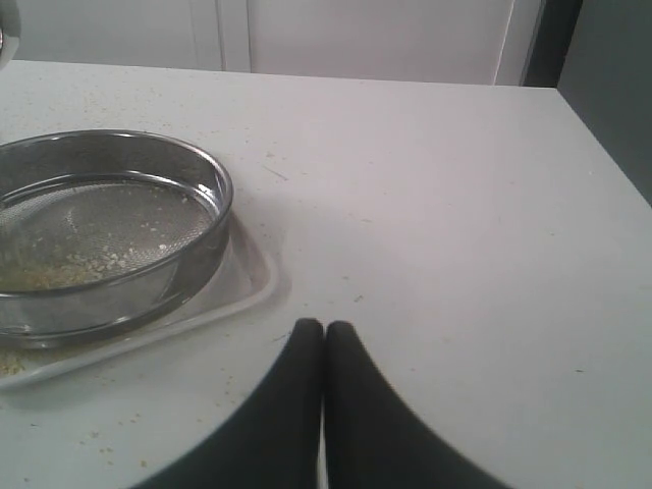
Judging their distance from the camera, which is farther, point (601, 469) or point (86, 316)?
point (86, 316)

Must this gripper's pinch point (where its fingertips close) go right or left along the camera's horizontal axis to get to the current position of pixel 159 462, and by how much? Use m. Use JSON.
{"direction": "left", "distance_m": 0.087}

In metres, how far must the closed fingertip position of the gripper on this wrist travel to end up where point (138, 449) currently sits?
0.203

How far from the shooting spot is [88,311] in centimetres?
29.7

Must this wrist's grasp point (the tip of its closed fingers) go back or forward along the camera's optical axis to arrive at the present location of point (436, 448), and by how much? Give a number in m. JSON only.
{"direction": "back", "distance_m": 0.052}

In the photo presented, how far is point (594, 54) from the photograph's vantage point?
0.939 m

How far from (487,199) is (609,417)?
8.97 inches

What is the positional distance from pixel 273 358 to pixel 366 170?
249 mm

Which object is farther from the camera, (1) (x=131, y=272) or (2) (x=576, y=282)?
(2) (x=576, y=282)

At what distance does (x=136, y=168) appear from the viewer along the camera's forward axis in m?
0.453

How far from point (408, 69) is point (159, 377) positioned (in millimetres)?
1003

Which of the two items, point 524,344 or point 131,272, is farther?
point 524,344

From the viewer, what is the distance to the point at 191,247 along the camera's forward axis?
328 mm

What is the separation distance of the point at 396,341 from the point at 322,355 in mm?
248

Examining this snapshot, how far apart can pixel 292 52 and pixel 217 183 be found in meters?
0.812

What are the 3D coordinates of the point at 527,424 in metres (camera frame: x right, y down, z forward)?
(0.115, 0.113, 0.288)

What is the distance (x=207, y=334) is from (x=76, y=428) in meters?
0.090

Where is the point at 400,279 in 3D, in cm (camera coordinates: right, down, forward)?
(5.8, 4.1, 38.3)

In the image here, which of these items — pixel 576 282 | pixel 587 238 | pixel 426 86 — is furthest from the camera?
pixel 426 86

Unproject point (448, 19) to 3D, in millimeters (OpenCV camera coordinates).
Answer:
(267, -444, 1093)

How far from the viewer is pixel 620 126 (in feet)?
2.738

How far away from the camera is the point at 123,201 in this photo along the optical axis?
441mm

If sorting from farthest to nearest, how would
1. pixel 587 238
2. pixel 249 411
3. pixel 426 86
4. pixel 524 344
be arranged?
1. pixel 426 86
2. pixel 587 238
3. pixel 524 344
4. pixel 249 411

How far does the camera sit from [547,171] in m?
0.521

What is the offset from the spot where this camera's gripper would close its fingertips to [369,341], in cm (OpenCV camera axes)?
(3.0, 4.5, 21.3)

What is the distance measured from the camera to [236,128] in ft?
1.915

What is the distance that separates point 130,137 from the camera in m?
0.441
